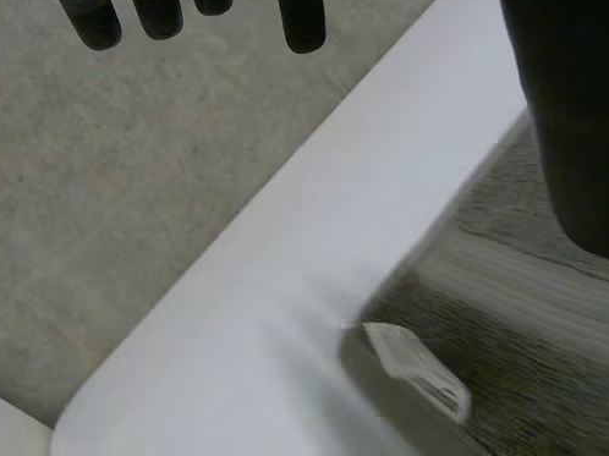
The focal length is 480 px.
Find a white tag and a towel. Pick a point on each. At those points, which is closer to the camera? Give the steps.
White tag: at (416, 368), depth: about 24.4 cm
Towel: at (571, 358), depth: about 19.4 cm
Compare the depths: 19.4 < 24.4
Closer: towel
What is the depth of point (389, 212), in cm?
37.5
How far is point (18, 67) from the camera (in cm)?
53.2
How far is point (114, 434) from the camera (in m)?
0.42
